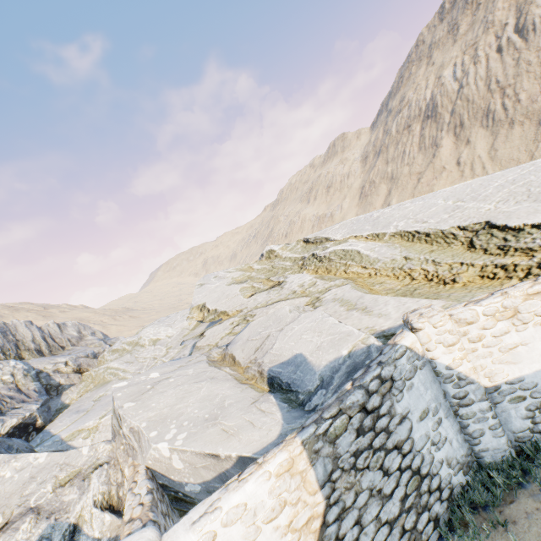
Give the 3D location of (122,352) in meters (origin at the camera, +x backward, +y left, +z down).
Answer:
(-15.58, 8.49, 4.70)

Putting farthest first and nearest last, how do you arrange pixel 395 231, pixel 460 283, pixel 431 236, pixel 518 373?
1. pixel 395 231
2. pixel 431 236
3. pixel 460 283
4. pixel 518 373

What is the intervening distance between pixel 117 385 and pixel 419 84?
74.4m

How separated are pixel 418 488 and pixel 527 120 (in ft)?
141

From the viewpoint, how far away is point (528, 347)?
503 centimetres

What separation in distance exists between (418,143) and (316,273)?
161 ft

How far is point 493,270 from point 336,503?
25.4ft

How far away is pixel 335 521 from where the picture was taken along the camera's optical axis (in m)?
3.97

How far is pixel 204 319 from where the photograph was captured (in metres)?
14.0

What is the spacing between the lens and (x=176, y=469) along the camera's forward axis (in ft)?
17.8

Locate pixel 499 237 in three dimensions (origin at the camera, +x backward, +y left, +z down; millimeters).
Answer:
(-8281, -7000, -1022)

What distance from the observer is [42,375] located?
1556 cm

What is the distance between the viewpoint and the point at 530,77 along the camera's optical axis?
32969 mm

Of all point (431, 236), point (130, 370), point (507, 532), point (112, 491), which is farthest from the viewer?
point (130, 370)

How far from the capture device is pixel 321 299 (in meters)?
9.63

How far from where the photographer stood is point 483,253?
27.9ft

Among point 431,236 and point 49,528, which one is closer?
point 49,528

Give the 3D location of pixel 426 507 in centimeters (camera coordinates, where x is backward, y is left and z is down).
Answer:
(-466, -269, 408)

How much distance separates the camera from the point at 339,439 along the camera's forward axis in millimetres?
4230

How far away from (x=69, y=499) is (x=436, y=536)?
7136 mm

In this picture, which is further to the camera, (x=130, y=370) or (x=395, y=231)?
(x=130, y=370)

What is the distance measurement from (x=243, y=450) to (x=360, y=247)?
858cm

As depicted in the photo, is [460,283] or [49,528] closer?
[49,528]
